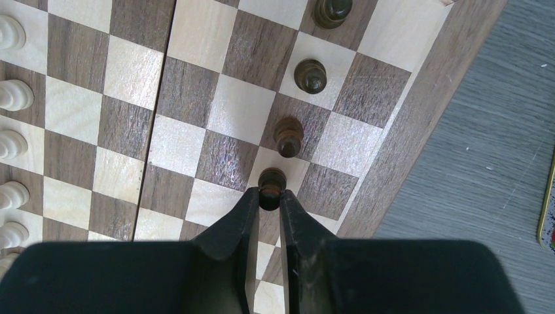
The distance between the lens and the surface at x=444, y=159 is 181 millimetres.
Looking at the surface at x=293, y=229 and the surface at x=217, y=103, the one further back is the surface at x=217, y=103.
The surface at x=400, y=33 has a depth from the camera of 132 millimetres.
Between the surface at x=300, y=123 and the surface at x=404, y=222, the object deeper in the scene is the surface at x=404, y=222.
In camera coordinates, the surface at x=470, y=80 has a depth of 162 millimetres.
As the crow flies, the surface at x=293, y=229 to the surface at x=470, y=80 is 147 millimetres.
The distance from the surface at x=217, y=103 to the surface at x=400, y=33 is 95 millimetres.
